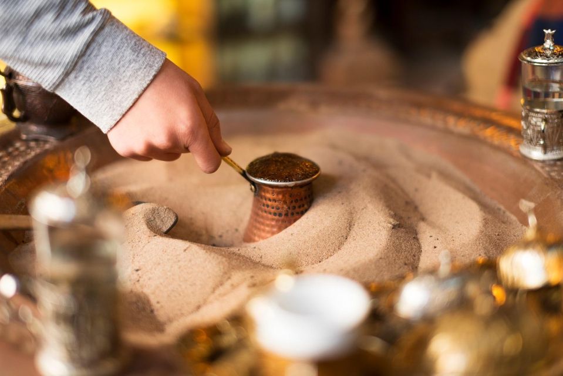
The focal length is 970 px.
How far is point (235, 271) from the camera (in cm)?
80.2
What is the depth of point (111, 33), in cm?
83.4
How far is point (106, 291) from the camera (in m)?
0.626
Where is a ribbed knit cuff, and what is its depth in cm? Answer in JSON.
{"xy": [110, 74], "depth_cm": 83.2}
